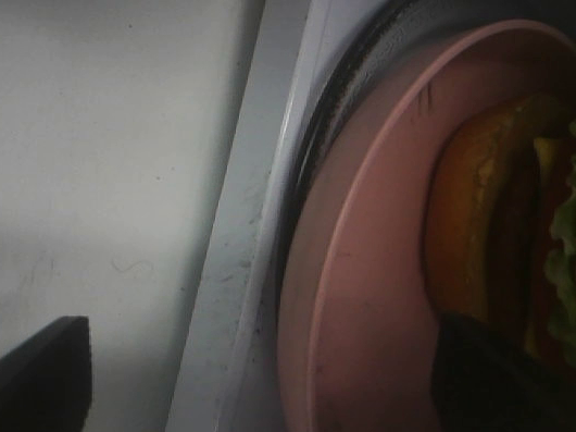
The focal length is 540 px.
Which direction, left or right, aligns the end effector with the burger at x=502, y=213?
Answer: Right.
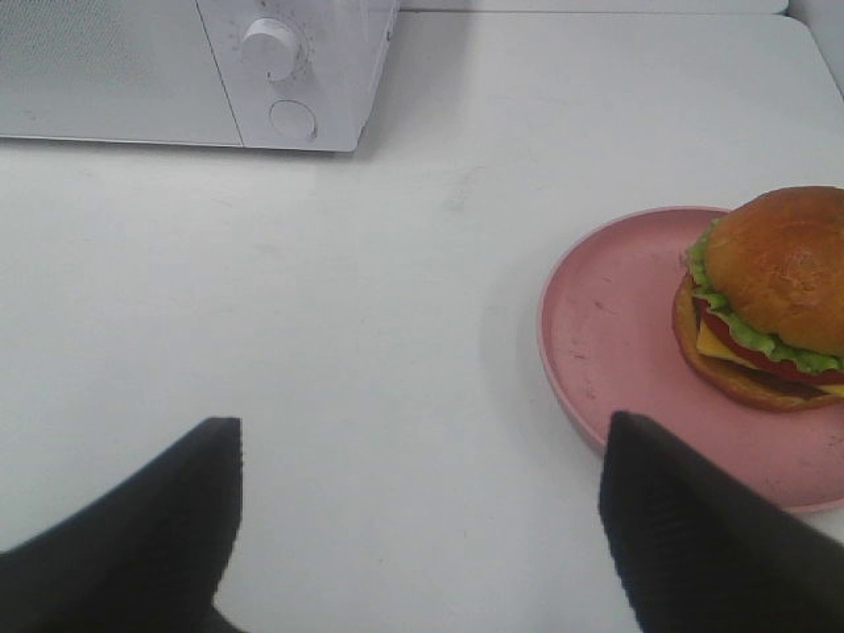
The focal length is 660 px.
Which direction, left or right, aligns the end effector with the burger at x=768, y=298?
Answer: Right.
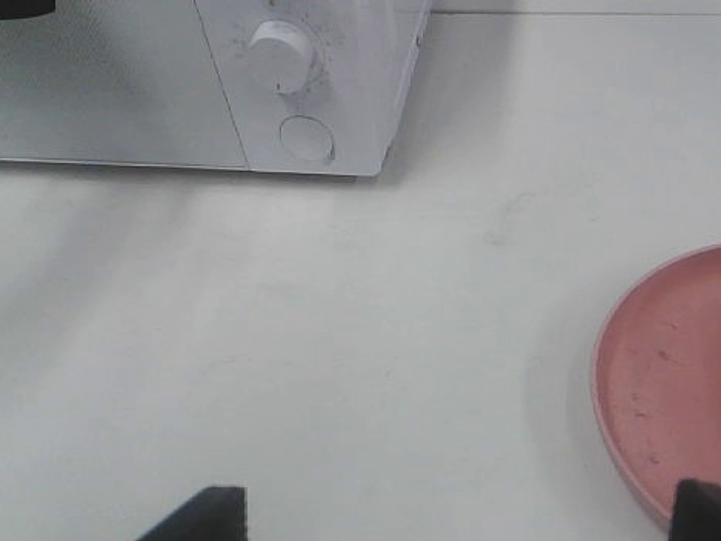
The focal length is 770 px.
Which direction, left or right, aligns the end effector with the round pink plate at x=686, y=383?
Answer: Right.
